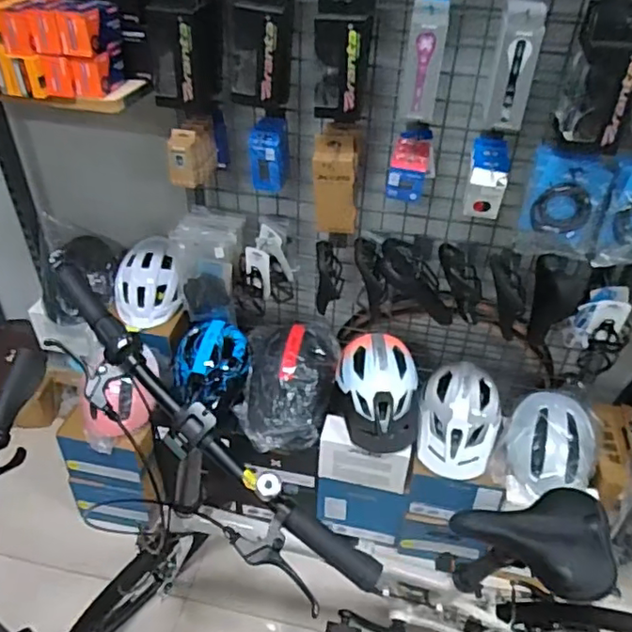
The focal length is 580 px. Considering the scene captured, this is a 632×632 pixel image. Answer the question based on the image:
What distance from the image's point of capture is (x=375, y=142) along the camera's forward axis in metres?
1.335

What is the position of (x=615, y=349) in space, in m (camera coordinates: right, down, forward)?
(0.683, 0.076, 1.324)

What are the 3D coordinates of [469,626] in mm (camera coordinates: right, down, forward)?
(342, 692, 1292)

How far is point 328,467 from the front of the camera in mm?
1522

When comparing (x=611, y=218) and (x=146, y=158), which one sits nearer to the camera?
(x=611, y=218)

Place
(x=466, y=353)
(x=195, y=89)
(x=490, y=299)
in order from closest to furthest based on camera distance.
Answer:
1. (x=195, y=89)
2. (x=490, y=299)
3. (x=466, y=353)

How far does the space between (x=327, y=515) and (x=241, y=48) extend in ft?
4.048

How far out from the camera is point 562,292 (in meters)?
1.273

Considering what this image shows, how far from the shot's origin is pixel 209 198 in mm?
1540

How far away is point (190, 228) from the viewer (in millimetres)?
1437

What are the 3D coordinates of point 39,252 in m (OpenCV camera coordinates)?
(-0.830, -0.191, 1.745)

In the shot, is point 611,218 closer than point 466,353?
Yes

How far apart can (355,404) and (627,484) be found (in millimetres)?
705

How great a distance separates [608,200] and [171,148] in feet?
2.966

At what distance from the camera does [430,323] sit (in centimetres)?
162.0

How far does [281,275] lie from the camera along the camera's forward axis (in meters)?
1.508

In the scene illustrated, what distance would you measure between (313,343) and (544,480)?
66.1cm

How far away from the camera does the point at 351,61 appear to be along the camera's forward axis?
1.088 meters

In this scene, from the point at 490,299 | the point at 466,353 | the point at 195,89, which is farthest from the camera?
the point at 466,353

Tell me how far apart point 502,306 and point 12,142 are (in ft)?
4.428

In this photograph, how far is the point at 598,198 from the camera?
1168 millimetres

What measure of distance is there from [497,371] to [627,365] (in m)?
0.422
